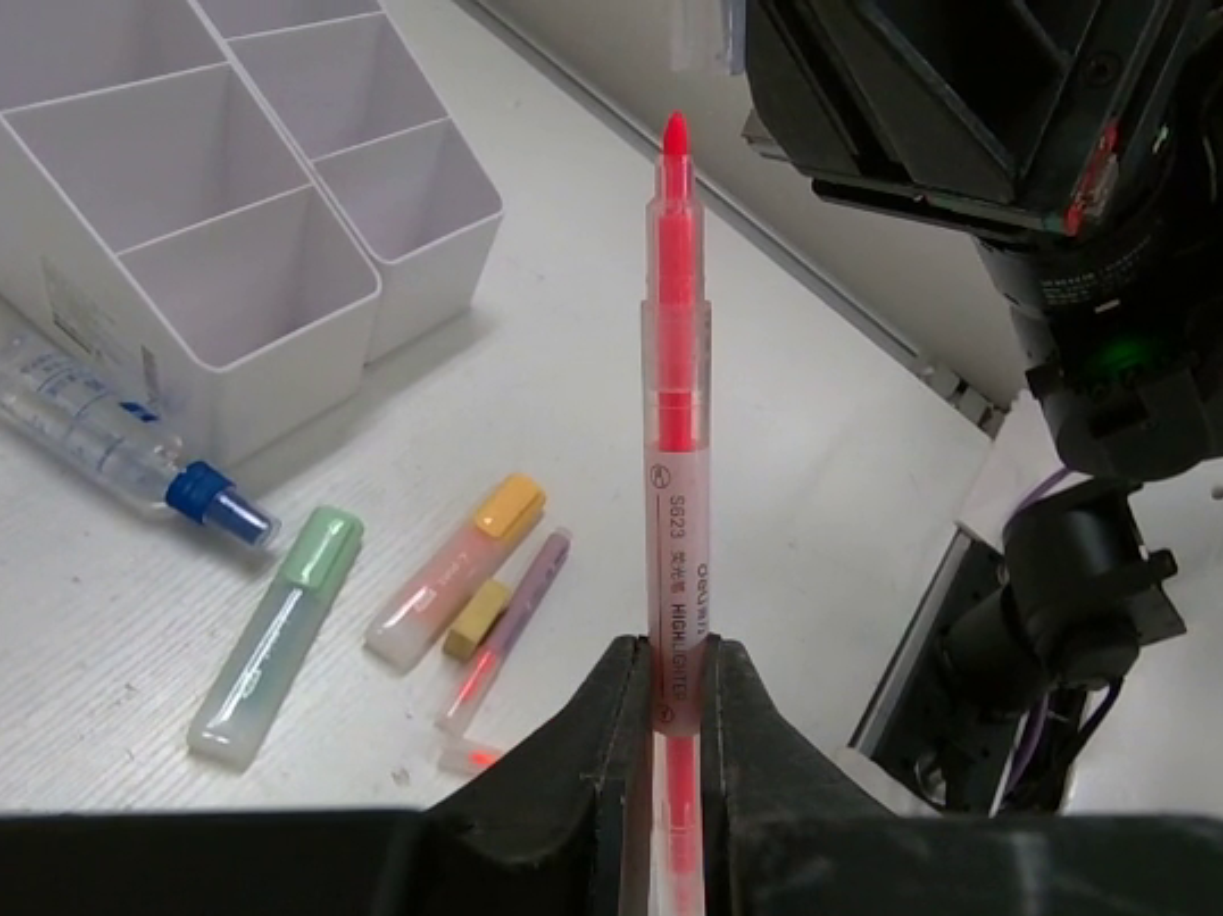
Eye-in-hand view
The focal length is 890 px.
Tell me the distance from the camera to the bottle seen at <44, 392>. about 35.1 centimetres
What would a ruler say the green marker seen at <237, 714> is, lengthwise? about 11.4 centimetres
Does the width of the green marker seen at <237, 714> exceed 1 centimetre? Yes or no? yes
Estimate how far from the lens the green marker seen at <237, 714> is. about 33.6 centimetres
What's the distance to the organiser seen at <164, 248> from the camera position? about 33.9 centimetres
